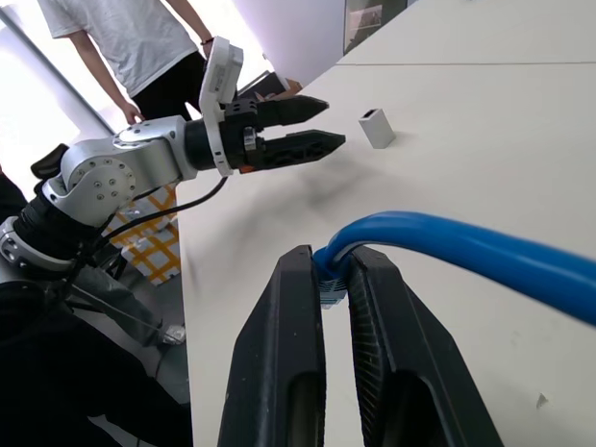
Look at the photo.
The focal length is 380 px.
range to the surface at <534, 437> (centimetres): 14.2
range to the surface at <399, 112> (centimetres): 39.1
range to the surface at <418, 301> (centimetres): 7.2
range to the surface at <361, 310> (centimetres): 7.4
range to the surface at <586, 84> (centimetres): 26.5
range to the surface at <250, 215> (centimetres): 41.8
